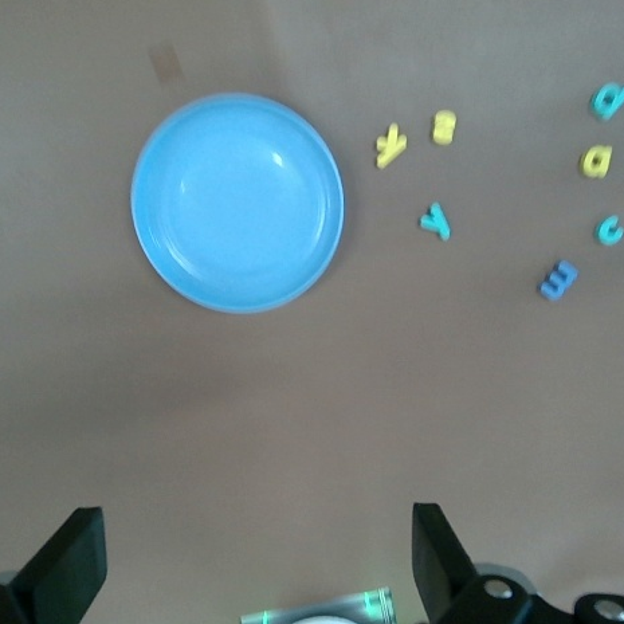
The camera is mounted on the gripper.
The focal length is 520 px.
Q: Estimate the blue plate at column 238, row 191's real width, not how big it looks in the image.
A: About 20 cm
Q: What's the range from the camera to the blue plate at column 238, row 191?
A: About 50 cm
